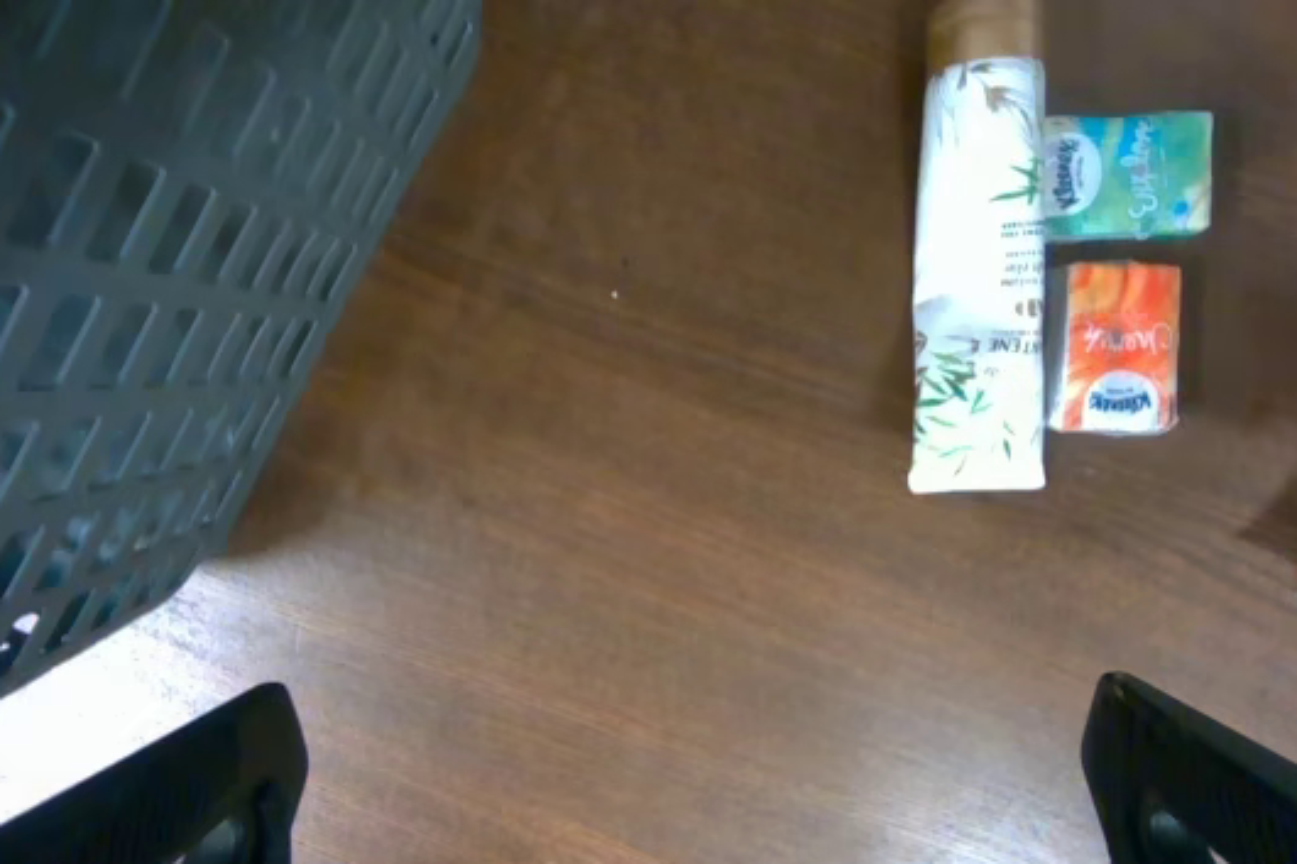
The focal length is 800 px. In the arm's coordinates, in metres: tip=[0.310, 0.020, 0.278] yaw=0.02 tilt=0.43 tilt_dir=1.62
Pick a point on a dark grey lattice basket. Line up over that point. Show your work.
Dark grey lattice basket: at (172, 145)
Going straight down, the gripper lands at: (707, 497)
Error right in the picture ≈ -0.135 m
Error up in the picture ≈ 0.105 m
Picture right, in the arm's axes = (cos(yaw), sin(yaw)) = (cos(0.02), sin(0.02)) = (1.000, 0.020)
Picture up, in the arm's axes = (-sin(yaw), cos(yaw)) = (-0.020, 1.000)
Move = error right · picture right + error up · picture up = -0.135 · (1.000, 0.020) + 0.105 · (-0.020, 1.000) = (-0.137, 0.102) m
Target = tip + move = (0.310, 0.020) + (-0.137, 0.102) = (0.173, 0.122) m
Length of the move = √((-0.137)² + 0.102²) = 0.171 m
Already lined up (within 0.02 m)? 0.171 ≥ 0.02, so no
